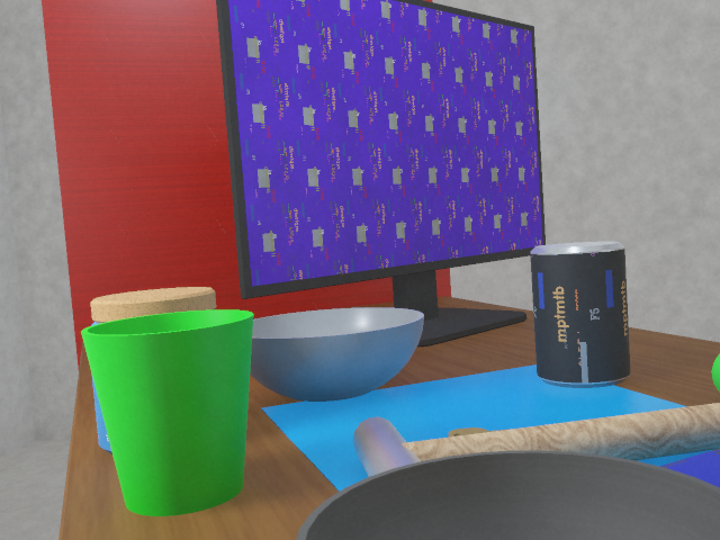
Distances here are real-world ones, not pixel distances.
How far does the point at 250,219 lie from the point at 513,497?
1.652 ft

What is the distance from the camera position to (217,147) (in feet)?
3.746

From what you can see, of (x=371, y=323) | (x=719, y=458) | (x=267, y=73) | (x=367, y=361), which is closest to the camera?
(x=719, y=458)

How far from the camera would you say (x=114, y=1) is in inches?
42.69

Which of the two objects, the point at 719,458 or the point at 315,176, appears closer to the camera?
the point at 719,458

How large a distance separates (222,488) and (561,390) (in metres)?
0.290

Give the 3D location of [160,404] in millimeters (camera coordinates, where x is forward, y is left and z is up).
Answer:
(368, 98, -66)

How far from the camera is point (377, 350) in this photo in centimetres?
55.7

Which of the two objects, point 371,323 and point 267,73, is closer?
point 371,323

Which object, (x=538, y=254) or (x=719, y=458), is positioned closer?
(x=719, y=458)

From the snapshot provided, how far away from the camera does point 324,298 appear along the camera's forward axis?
120.9 centimetres

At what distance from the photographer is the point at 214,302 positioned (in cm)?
51.1

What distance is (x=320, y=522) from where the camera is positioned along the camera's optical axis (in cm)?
24.6

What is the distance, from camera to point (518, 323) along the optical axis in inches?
36.23

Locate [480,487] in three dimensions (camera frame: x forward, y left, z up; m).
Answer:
(0.290, -0.048, -0.086)

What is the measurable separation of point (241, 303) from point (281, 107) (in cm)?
46.4

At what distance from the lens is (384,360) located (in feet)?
1.857

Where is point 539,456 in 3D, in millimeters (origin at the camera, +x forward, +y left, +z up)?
(289, -70, -73)

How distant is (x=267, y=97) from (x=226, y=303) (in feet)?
1.554

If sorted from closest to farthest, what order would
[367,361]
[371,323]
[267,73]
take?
[367,361]
[371,323]
[267,73]

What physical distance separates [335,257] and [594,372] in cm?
34.1

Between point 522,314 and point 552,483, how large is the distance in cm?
65.6

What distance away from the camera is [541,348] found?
1.937 feet
